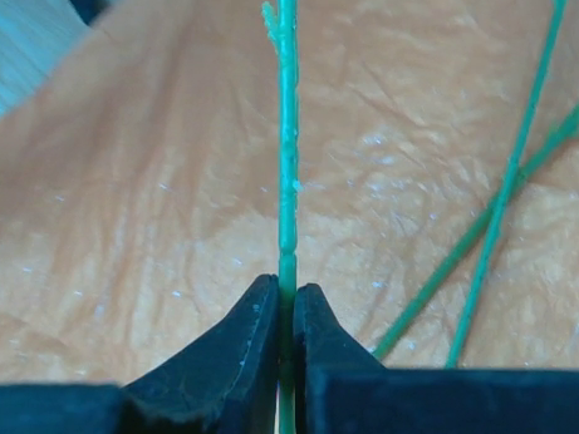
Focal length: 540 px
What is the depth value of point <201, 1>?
Approx. 0.334 m

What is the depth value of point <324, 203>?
Approx. 0.292 m

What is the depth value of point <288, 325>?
Approx. 0.110 m

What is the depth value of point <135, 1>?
Approx. 0.352 m

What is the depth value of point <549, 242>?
Approx. 0.244 m

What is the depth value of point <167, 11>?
Approx. 0.343 m

